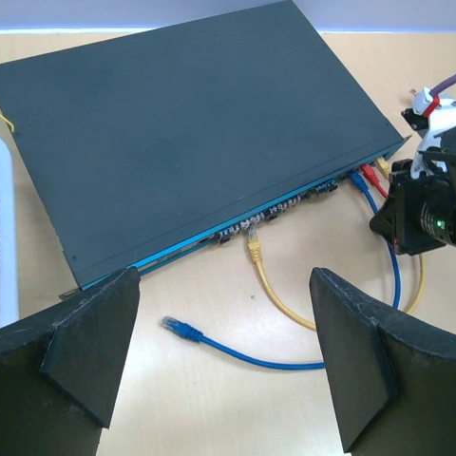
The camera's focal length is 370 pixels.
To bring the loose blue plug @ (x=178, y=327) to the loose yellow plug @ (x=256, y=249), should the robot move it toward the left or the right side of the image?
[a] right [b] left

[a]

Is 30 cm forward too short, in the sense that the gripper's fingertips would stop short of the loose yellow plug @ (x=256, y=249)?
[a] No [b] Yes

[a]

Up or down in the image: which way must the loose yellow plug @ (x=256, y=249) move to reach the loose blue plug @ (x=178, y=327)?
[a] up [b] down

[b]

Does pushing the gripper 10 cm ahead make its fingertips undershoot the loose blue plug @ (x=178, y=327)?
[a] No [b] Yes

[a]

